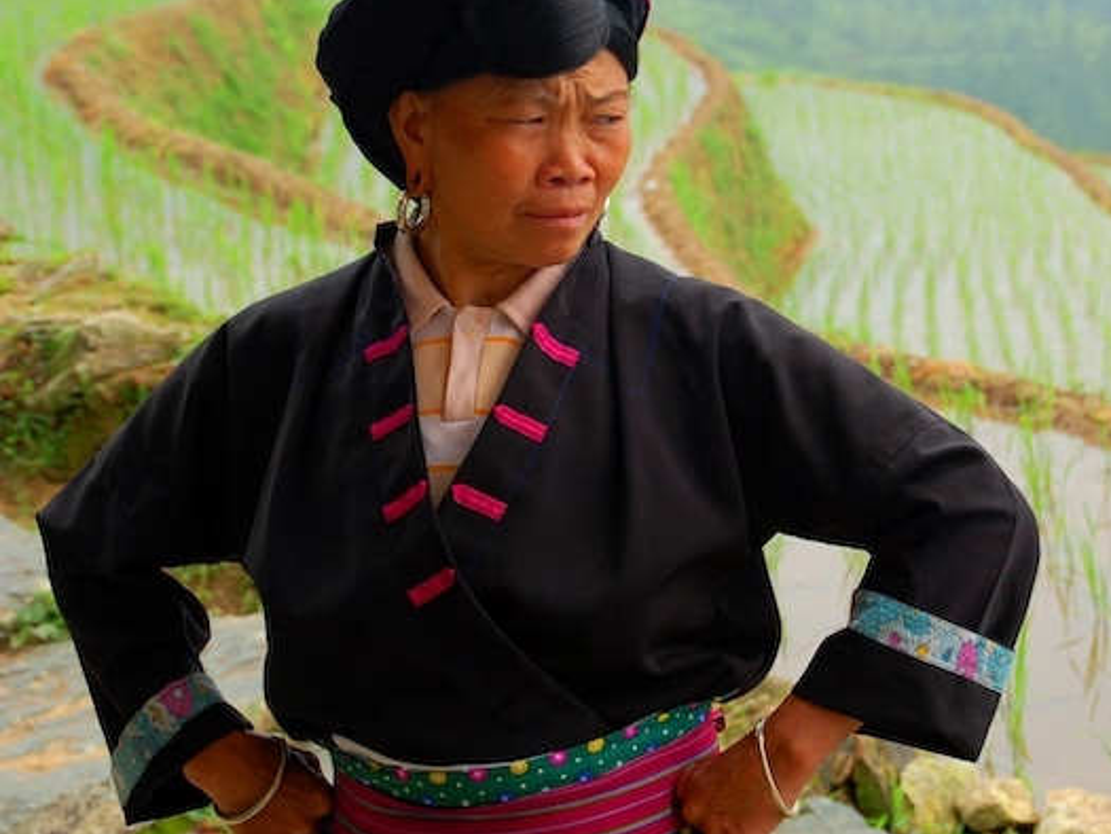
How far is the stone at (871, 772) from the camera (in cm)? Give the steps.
Edge pixels: (877, 740), (869, 817)
True span: about 10.3 cm
Span in pixels = sqrt((877 - 869)^2 + (817 - 740)^2) = 77 px
Focal length: about 1870 px
Distance from the camera = focal length * true span / span in pixels = 1870 * 10.3 / 77 = 250.1 cm
